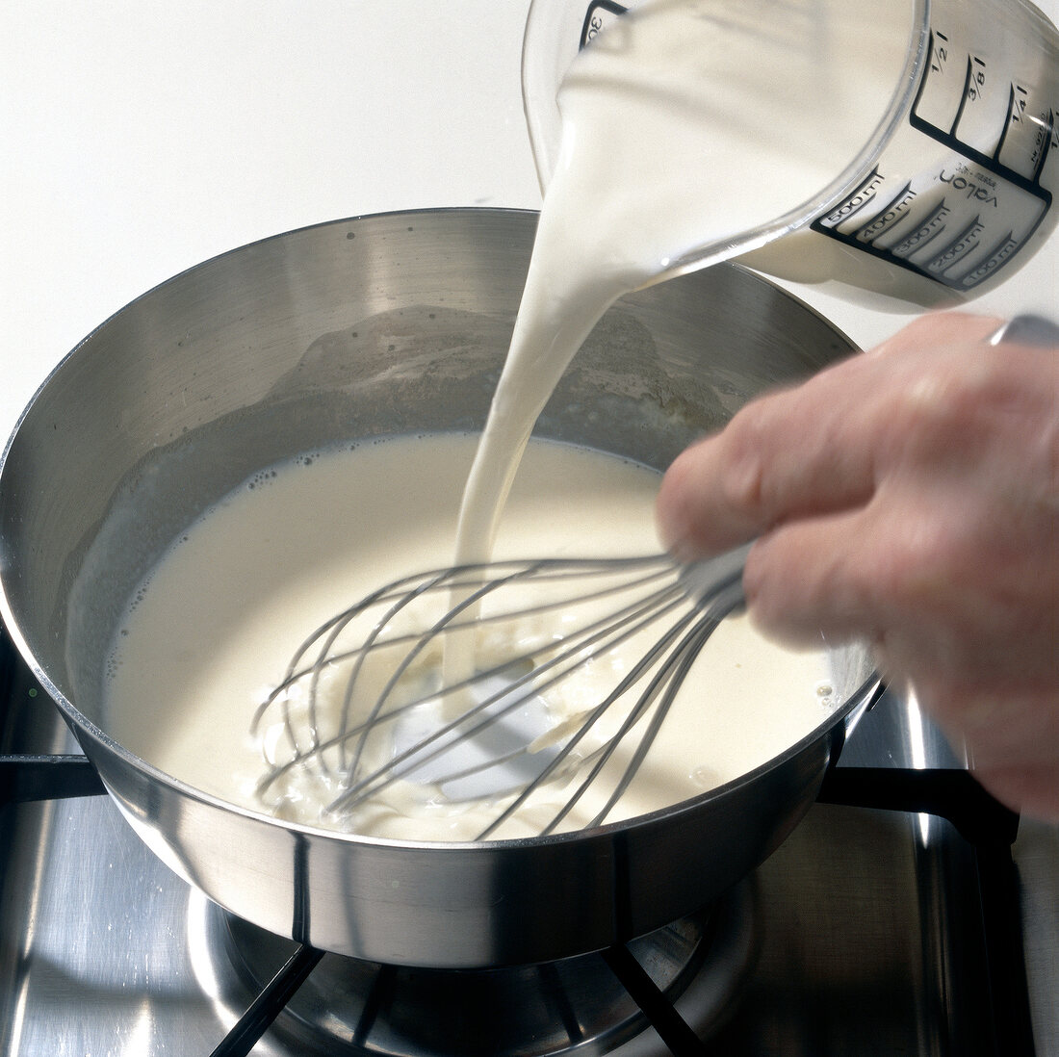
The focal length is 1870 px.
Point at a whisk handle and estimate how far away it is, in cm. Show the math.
Location: (717, 579)
Edges: (687, 593), (753, 545)
Size in pixels = √((753 - 687)² + (593 - 545)²) = 82 px
Real size ≈ 1.8 cm
Distance from the camera = focal length × real size / size in pixels = 1870 × 1.8 / 82 = 41.0 cm
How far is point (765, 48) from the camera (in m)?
0.458
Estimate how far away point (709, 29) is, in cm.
46.4
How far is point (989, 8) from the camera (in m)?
0.437
